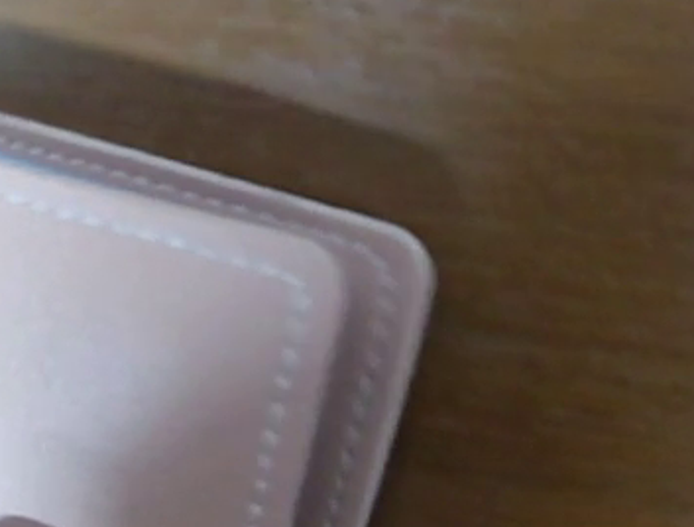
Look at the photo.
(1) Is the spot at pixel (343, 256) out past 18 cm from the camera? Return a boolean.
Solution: false
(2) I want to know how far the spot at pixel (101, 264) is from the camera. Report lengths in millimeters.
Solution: 78 mm
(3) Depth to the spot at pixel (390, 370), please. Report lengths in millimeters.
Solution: 81 mm
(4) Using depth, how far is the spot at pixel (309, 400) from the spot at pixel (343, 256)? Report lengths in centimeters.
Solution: 1.4 cm
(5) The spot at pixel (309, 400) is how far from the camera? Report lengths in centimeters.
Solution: 7.7 cm
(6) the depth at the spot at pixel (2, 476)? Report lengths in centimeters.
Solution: 8.9 cm
